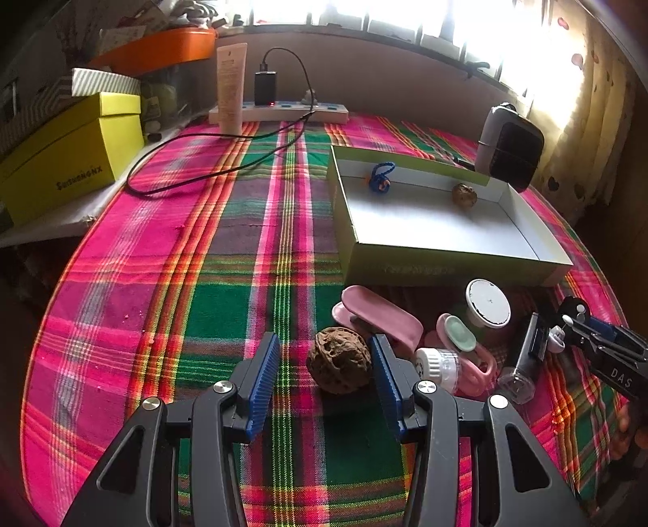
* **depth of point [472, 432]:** 0.060 metres
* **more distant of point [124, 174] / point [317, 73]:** point [317, 73]
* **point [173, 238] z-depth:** 0.167 metres
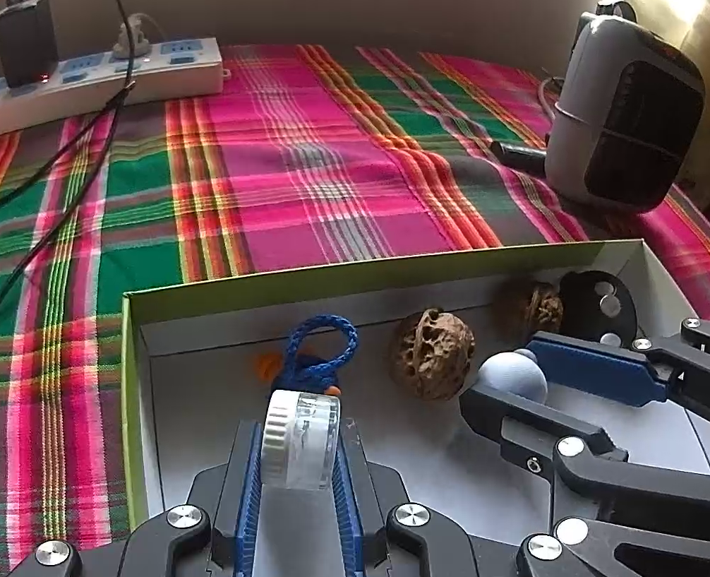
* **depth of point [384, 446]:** 0.136 metres
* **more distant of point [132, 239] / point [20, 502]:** point [132, 239]
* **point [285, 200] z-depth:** 0.210 metres
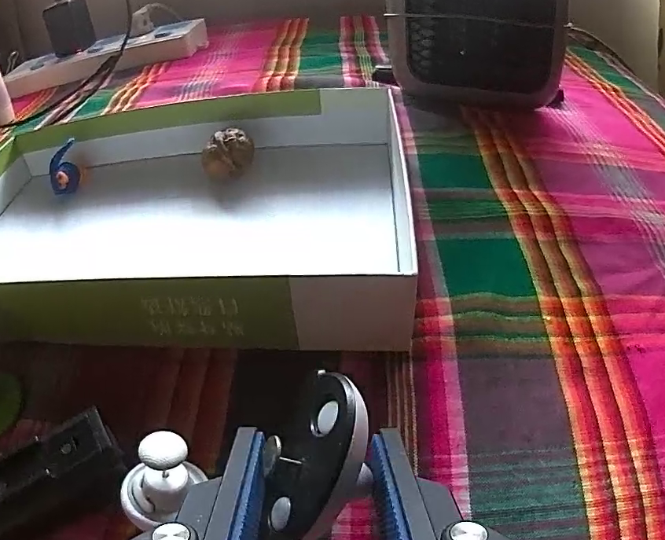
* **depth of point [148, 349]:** 0.168 metres
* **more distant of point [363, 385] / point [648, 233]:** point [648, 233]
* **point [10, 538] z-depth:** 0.103 metres
